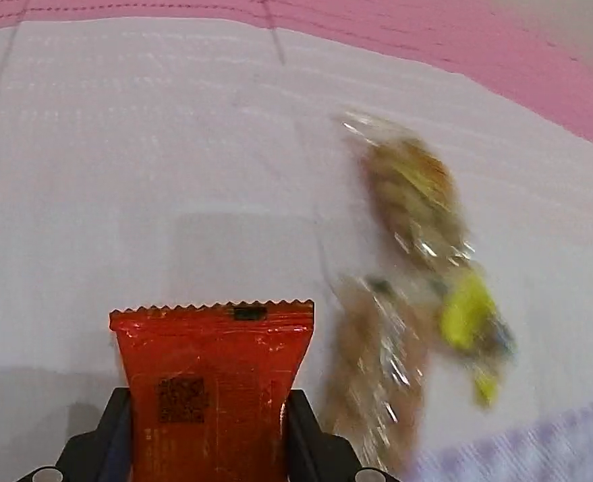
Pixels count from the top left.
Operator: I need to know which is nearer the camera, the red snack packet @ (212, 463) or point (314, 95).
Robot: the red snack packet @ (212, 463)
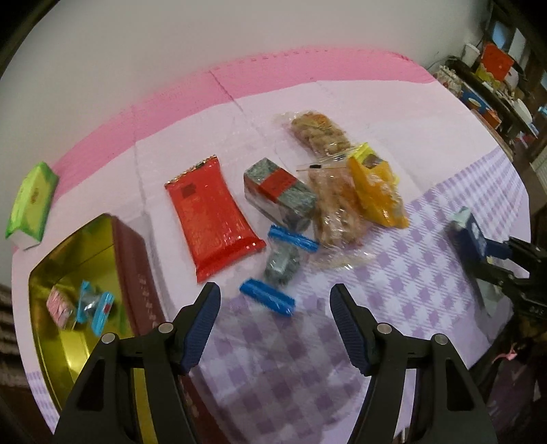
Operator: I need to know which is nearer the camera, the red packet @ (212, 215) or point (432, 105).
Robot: the red packet @ (212, 215)
